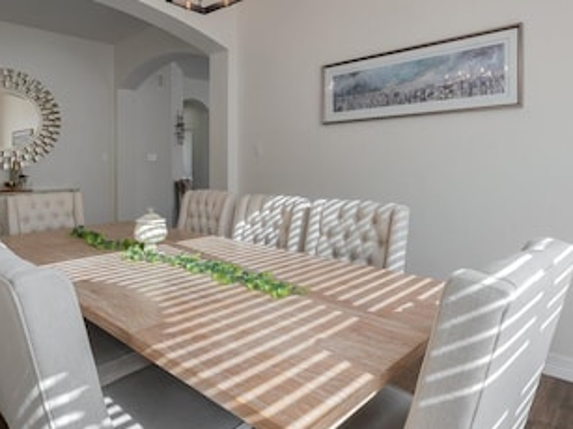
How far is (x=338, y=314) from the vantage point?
1.26 meters

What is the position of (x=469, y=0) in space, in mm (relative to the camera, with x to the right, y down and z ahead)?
(1063, -1273, 2317)

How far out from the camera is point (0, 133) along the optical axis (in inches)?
169

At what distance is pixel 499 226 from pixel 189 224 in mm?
1931

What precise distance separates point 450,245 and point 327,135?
3.77 ft

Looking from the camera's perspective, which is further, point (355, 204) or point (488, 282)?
point (355, 204)

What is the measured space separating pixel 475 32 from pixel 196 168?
669 cm

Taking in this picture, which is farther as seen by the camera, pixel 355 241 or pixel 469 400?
pixel 355 241

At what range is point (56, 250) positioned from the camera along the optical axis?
2.00 m

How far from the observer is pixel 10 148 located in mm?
4352

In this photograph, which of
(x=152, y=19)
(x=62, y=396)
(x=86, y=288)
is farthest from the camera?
(x=152, y=19)

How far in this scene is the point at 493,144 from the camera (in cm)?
235

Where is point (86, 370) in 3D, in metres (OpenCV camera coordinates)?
(-0.42, 0.31, 0.88)

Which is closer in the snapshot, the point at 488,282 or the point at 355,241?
the point at 488,282

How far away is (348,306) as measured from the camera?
132cm

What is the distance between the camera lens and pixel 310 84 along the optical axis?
3129 millimetres

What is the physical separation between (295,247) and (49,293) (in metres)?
1.62

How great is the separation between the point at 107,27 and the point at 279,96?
2.53 meters

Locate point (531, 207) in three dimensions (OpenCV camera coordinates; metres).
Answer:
(1.29, -0.07, 2.30)

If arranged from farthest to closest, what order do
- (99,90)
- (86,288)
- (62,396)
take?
(99,90) > (86,288) > (62,396)

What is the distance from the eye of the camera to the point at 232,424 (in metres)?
1.17

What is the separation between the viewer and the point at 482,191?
2432 millimetres

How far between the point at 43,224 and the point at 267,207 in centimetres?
167
